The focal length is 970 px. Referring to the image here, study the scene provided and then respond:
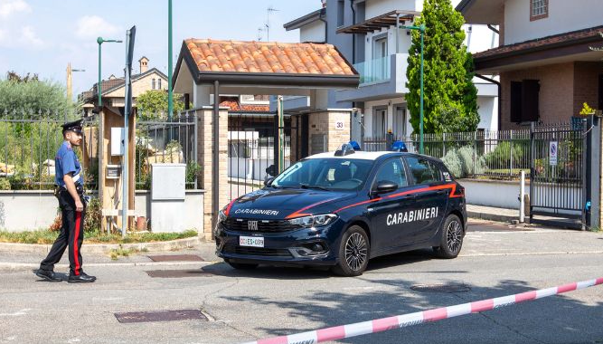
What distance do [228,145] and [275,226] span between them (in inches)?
242

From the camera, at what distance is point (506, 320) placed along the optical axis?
30.2ft

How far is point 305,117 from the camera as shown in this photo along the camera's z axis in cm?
1992

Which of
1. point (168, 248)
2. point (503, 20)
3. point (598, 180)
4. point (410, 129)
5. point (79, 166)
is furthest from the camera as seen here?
point (410, 129)

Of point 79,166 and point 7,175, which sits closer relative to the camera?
point 79,166

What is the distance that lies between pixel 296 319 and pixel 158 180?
7.77 meters

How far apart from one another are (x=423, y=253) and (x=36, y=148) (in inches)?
269

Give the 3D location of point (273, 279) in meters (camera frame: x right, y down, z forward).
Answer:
(-0.34, 1.32, 11.97)

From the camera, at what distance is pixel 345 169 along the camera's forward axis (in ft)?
43.0

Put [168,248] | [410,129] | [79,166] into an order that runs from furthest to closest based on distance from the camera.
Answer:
[410,129]
[168,248]
[79,166]

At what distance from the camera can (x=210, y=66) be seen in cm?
2073

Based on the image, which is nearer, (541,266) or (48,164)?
(541,266)

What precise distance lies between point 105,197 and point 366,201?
535 cm

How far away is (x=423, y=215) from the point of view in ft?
43.9

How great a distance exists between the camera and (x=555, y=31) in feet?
95.2

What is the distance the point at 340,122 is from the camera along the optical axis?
1897cm

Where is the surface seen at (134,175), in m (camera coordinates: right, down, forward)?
(-2.77, 0.05, 16.11)

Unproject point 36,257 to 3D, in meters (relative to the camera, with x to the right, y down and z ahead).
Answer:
(-3.77, 1.22, 13.92)

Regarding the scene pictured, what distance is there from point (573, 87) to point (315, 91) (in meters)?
8.26

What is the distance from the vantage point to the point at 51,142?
16667 millimetres

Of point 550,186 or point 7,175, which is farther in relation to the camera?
point 550,186

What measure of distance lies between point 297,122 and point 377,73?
938 inches

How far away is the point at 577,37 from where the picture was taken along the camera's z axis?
82.0 feet
